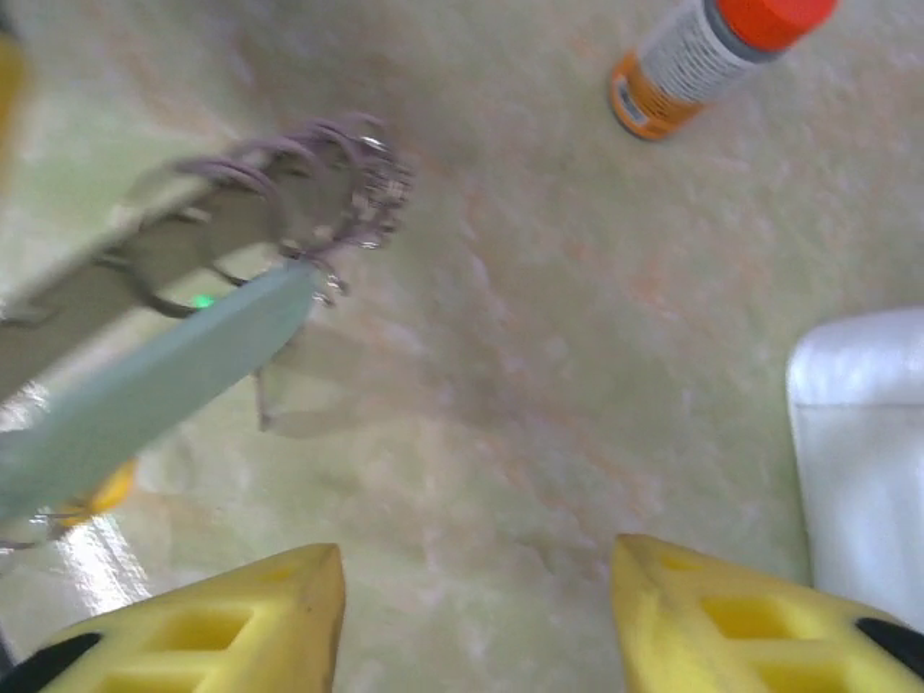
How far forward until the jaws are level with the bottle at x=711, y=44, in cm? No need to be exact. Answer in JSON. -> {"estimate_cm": 22}
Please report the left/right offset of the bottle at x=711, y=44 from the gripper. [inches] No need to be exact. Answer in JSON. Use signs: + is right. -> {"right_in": 4}
